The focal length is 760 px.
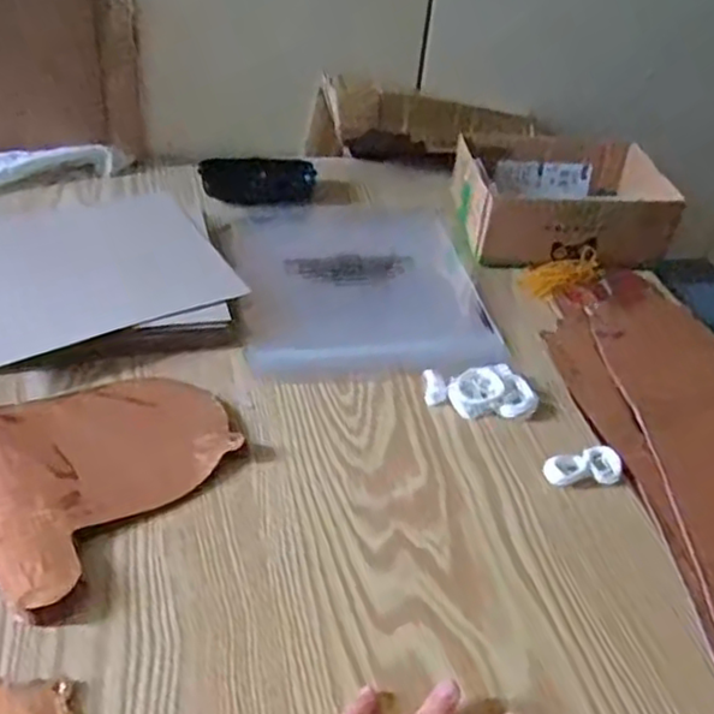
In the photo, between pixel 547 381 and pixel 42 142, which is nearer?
pixel 547 381

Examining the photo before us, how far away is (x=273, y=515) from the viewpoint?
18.26 inches

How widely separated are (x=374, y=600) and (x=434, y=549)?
0.168 feet

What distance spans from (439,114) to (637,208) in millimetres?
237

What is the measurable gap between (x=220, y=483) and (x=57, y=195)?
396 mm

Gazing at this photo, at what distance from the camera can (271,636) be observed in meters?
0.405

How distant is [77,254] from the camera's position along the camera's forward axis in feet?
2.062

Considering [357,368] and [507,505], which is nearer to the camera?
[507,505]

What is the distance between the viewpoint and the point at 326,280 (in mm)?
653

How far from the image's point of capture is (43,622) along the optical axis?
393mm

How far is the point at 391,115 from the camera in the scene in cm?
78.4

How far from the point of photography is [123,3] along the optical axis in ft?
2.308

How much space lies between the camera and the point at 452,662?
400mm

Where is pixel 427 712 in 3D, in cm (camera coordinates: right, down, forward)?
(3.4, 17.2, 36.6)

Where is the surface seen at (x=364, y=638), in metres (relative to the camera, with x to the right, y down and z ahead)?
(0.004, 0.152, 0.408)

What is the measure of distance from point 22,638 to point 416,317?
14.48 inches

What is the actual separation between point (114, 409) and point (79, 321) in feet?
0.303

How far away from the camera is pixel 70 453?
1.567 feet

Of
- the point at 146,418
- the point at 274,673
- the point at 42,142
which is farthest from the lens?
the point at 42,142

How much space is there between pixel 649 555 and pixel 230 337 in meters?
0.328

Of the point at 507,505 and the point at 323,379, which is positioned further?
the point at 323,379

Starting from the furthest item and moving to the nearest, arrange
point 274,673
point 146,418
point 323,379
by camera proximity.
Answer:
point 323,379 > point 146,418 > point 274,673

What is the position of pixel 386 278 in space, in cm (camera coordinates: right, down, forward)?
(2.6, -6.9, 66.6)
